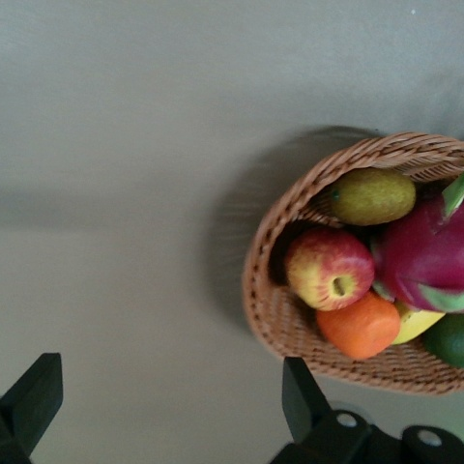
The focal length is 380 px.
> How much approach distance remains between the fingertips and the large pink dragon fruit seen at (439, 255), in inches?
In the pointing direction, the distance still to close between the jaws and the large pink dragon fruit seen at (439, 255) is 4.7in.
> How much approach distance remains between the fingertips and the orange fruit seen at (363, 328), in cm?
The gripper's remaining advance to be level with the orange fruit seen at (363, 328) is 16.6cm.
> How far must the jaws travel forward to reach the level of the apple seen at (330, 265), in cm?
Looking down the gripper's axis, the fingertips are behind the apple seen at (330, 265) by 14.1cm.
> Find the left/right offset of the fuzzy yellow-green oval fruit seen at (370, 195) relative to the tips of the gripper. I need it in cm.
For the fingers to line up with the fuzzy yellow-green oval fruit seen at (370, 195), the hand should shift 14.5cm to the right.
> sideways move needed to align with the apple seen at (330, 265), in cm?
The lateral offset of the apple seen at (330, 265) from the gripper fingertips is 11.8cm to the right.
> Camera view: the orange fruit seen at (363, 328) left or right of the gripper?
With respect to the fingers, the orange fruit seen at (363, 328) is located on the right.
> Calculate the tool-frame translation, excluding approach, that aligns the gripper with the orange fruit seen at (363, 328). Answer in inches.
The sideways and vertical offset from the gripper's axis to the orange fruit seen at (363, 328) is 6.3in to the right and 1.4in down.
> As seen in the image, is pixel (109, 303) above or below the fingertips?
In the image, pixel (109, 303) is above the fingertips.
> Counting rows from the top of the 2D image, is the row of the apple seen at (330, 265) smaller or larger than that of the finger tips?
The row number is smaller for the apple seen at (330, 265).
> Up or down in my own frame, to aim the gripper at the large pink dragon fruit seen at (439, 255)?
To aim directly at the large pink dragon fruit seen at (439, 255), the end effector must shift, in its own frame, up.
